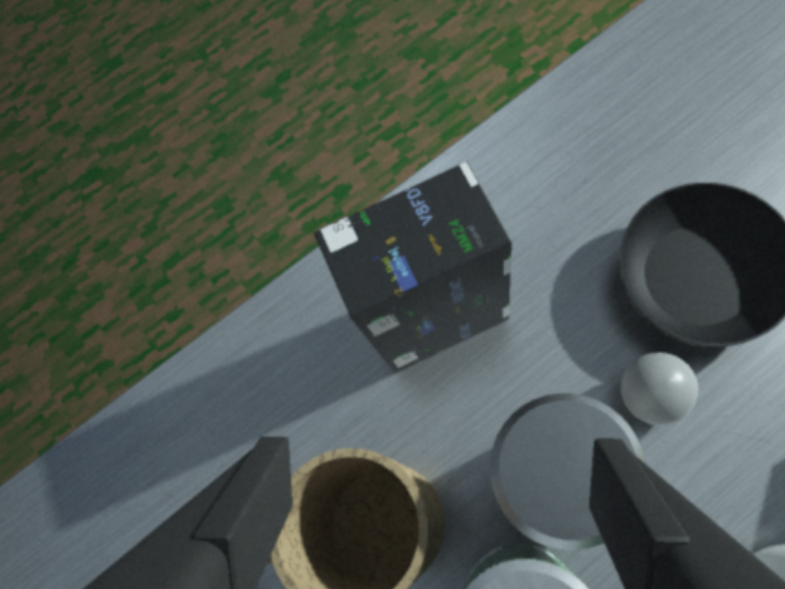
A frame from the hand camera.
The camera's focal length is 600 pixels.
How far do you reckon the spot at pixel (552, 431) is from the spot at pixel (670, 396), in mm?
112
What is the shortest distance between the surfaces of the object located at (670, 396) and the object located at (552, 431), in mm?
30
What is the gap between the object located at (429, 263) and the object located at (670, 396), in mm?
80
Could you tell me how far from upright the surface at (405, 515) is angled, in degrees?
90
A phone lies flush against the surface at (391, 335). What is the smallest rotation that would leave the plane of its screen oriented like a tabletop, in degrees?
90
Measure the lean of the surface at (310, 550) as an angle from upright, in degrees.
1
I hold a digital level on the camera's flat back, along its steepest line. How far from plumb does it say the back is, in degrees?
68
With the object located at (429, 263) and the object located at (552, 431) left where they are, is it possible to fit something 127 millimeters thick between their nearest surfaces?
No.
